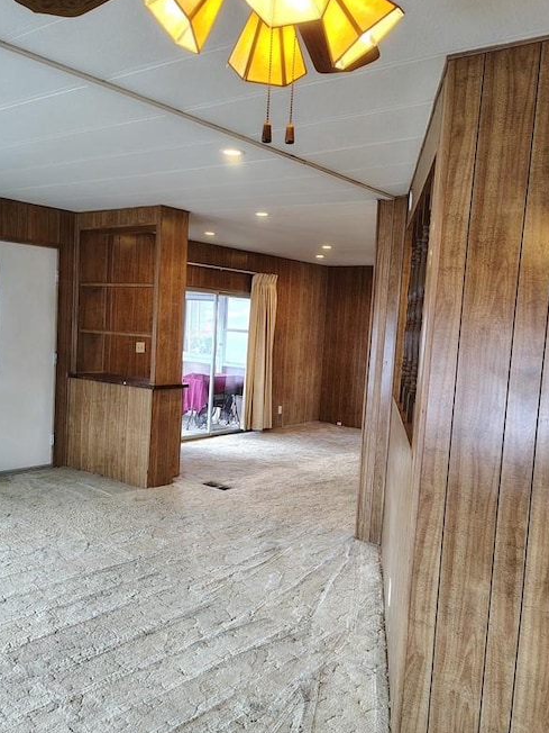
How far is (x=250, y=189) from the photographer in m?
4.15

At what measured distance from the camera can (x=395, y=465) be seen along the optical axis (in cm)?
324

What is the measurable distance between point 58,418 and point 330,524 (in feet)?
9.78

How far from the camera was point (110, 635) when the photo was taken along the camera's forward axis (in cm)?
269

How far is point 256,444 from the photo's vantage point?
7.43 meters

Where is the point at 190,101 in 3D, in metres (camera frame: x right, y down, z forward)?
(-0.36, -1.15, 2.51)

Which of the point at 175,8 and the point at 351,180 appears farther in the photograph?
the point at 351,180

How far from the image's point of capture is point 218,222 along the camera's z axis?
5703 millimetres

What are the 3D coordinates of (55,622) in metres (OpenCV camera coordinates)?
(-1.07, 1.25, 2.79)

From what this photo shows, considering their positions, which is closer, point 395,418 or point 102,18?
point 102,18

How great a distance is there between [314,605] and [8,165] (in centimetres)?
344

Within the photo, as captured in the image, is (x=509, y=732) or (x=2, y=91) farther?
(x=2, y=91)

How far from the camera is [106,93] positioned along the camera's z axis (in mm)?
2488

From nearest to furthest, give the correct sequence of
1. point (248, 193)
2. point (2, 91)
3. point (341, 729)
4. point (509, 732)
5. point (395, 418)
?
point (509, 732) → point (341, 729) → point (2, 91) → point (395, 418) → point (248, 193)

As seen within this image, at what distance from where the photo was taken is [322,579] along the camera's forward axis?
3.39m

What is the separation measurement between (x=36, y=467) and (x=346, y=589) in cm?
359

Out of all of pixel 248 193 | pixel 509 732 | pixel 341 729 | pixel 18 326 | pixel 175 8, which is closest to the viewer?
pixel 175 8

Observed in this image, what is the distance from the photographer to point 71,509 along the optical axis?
4.47 m

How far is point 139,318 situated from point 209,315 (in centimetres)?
167

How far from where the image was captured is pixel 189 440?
24.5 feet

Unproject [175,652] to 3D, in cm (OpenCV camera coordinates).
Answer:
(-45, 130, 257)

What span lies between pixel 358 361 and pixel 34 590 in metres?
6.43

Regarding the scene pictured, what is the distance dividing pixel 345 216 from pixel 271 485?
2.61 metres
